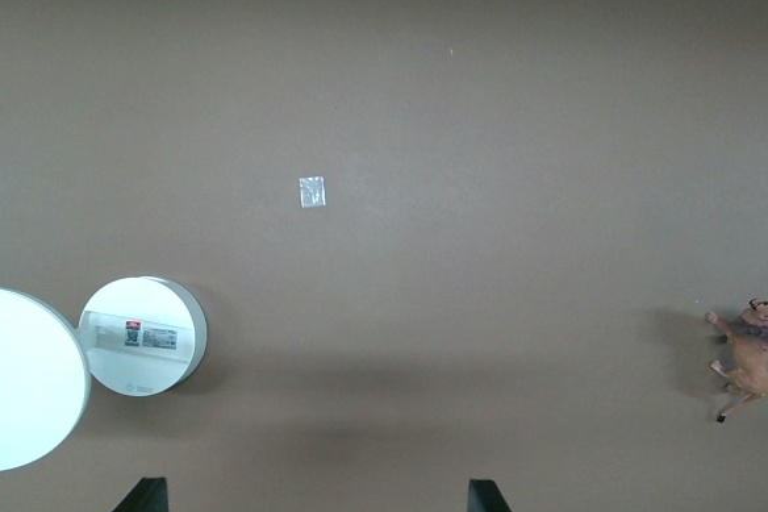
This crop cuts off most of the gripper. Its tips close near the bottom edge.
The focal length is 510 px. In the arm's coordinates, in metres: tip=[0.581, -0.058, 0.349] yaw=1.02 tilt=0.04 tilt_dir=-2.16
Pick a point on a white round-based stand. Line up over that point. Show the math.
White round-based stand: pixel (142, 336)
Spot straight below the gripper: (356, 328)
Gap right in the image ≈ -0.207 m
Gap up in the image ≈ 0.001 m
Image right, in the arm's axes = (cos(yaw), sin(yaw)) = (cos(1.02), sin(1.02)) = (0.523, 0.852)
Image up, in the arm's axes = (-sin(yaw), cos(yaw)) = (-0.852, 0.523)
Move = gap right · image right + gap up · image up = -0.207 · (0.523, 0.852) + 0.001 · (-0.852, 0.523) = (-0.109, -0.176) m
New position = tip + move = (0.581, -0.058) + (-0.109, -0.176) = (0.472, -0.234) m
Length of the move = √((-0.109)² + (-0.176)²) = 0.207 m
Lined up before moving (within 0.02 m)? 0.207 ≥ 0.02, so no
